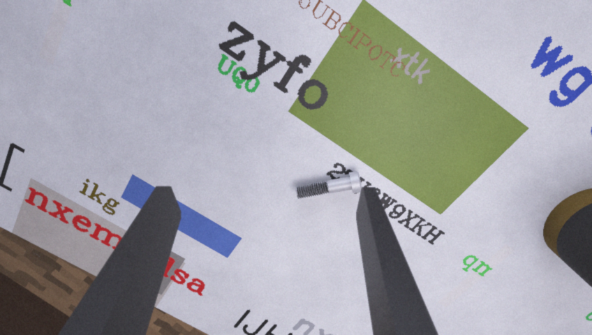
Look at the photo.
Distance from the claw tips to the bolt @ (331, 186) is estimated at 12.3 centimetres.
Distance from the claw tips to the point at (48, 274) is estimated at 30.6 centimetres.
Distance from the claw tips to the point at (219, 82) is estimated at 13.5 centimetres.
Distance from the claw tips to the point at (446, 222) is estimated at 18.9 centimetres.
